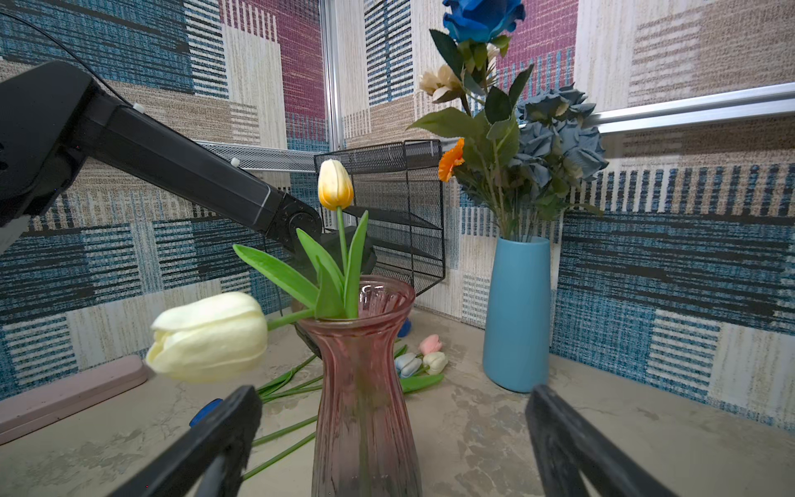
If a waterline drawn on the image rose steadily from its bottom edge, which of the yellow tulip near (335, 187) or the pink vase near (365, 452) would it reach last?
the yellow tulip

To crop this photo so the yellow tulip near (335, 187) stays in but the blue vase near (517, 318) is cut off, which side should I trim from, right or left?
right

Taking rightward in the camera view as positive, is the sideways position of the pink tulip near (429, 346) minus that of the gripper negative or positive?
positive

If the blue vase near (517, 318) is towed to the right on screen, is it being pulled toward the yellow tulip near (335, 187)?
no

